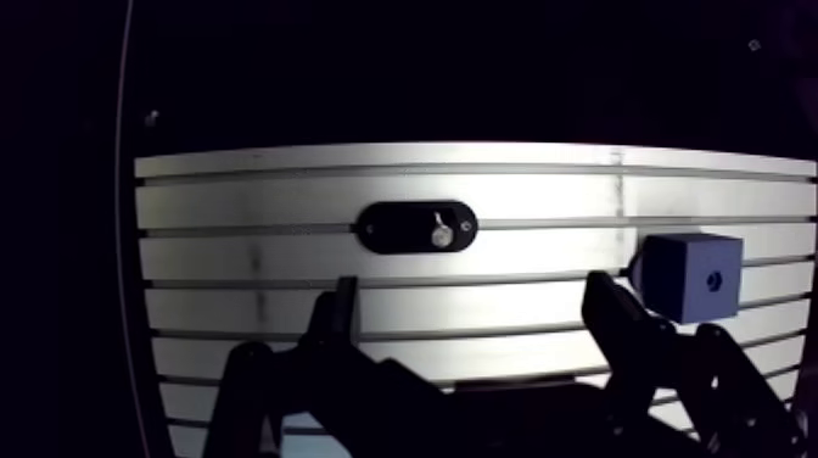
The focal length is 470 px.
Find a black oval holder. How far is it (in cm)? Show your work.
Position in the image: (390, 228)
Opposite edges: (352, 227), (477, 227)
Apparent size = 477 − 352 = 125 px
True size ≈ 10.9 cm
Depth = focal length × true size ÷ apparent size = 470 × 10.9 ÷ 125 = 41.0 cm
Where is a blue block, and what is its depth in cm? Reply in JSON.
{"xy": [692, 277], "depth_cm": 35.0}
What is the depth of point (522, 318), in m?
0.422
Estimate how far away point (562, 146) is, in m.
0.408
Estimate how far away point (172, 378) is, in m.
0.428
